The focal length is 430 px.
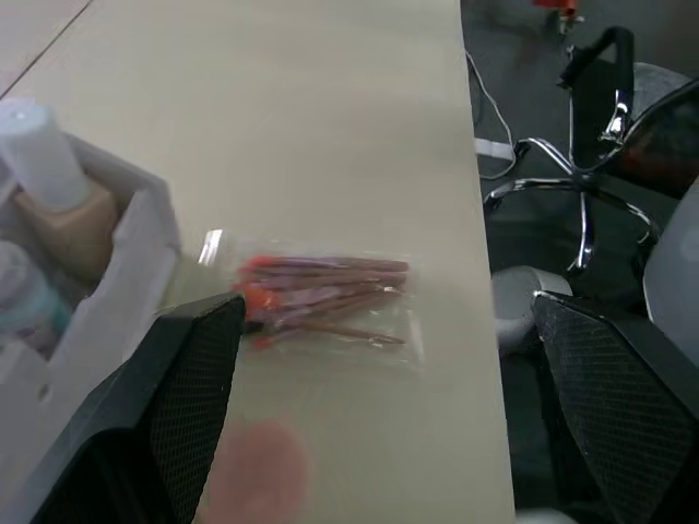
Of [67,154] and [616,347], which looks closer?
[616,347]

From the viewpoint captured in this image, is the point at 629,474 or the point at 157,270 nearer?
the point at 629,474

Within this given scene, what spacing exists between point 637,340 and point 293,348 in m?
0.201

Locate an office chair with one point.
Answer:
(591, 142)

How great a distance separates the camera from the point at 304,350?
25.0cm

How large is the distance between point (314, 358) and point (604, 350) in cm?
18.9

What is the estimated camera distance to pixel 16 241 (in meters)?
0.187

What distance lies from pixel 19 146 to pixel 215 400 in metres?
0.149

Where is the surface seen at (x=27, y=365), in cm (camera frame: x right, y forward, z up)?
(-9.9, 13.0, -3.3)

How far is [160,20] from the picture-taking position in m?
0.429

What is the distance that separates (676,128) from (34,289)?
1.119 metres

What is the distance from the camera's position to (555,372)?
0.091 m

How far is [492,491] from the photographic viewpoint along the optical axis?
0.220m

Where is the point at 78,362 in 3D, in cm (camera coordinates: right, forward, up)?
(-10.9, 17.0, -4.2)

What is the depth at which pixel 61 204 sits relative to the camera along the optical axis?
187 mm

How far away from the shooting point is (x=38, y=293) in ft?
0.551

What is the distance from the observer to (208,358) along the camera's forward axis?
0.251 ft

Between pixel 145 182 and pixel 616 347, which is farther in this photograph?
pixel 145 182
